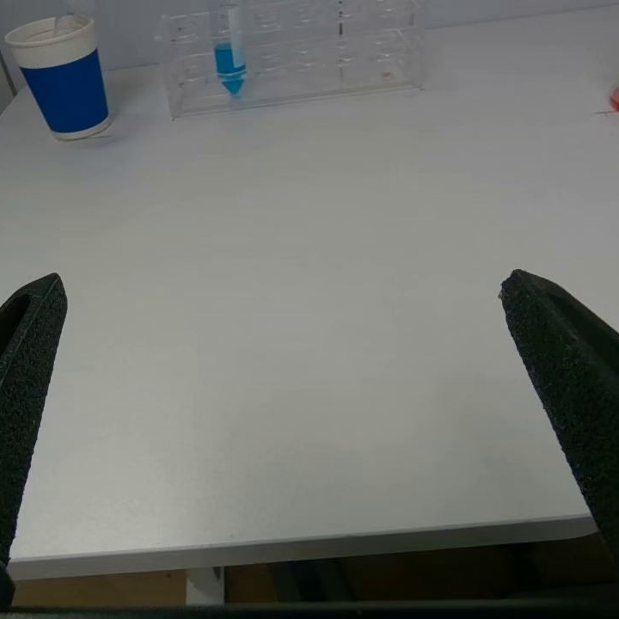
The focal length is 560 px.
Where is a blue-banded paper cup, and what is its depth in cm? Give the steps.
Pixel: (56, 58)
Opposite edges: (28, 84), (100, 72)
Apparent span = sqrt((100 - 28)**2 + (84 - 72)**2) = 73 px
Real span ~ 6.3 cm
Depth = focal length * real span / apparent span = 560 * 6.3 / 73 = 48.3 cm
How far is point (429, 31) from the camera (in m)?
0.604
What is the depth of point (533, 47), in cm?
54.1
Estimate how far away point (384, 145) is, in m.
0.430
